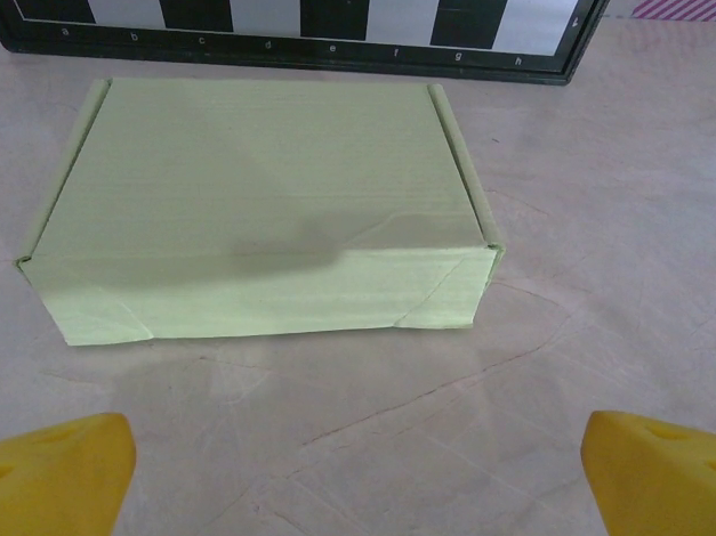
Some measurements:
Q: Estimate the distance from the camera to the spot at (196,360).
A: Around 6.2 inches
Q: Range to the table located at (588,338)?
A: Around 7.0 inches
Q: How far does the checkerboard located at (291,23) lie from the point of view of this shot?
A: Around 10.3 inches
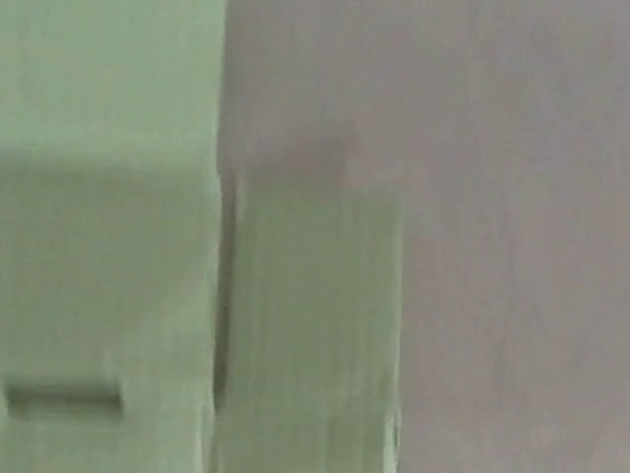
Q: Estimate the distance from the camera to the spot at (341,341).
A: Around 6.4 inches
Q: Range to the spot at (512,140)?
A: Around 7.0 inches
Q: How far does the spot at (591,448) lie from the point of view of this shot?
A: Around 6.8 inches
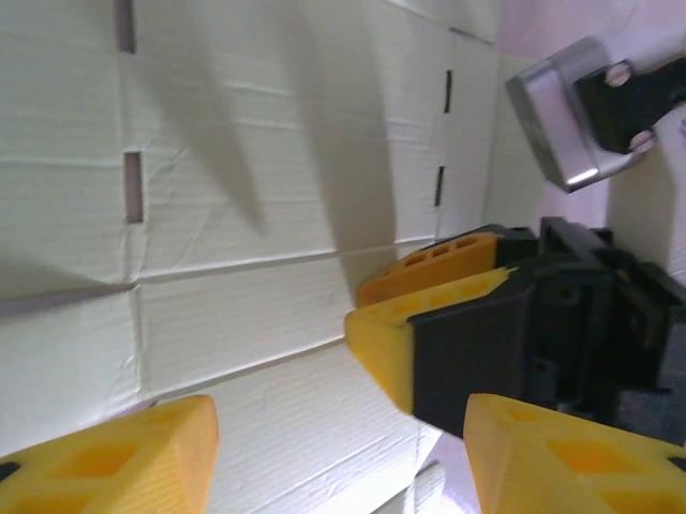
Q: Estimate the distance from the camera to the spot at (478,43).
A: Around 8.5 inches
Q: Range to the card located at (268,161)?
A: Around 5.8 inches
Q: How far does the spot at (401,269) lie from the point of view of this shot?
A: Around 7.2 inches
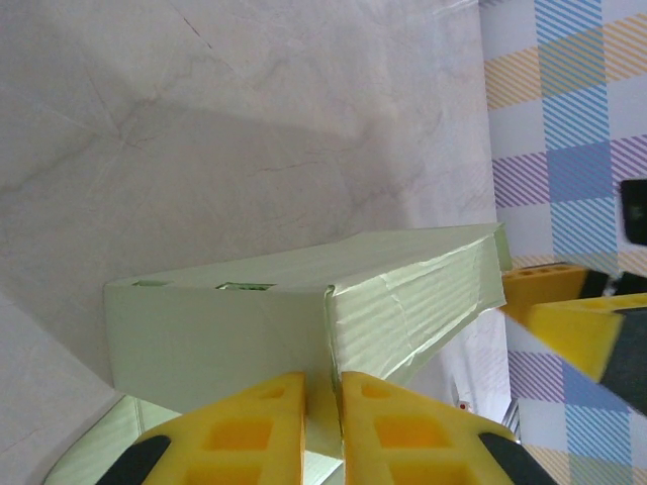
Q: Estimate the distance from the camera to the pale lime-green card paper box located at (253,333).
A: Around 4.0 inches
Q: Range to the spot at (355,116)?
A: Around 11.8 inches
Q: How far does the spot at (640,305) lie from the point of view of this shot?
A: Around 7.5 inches
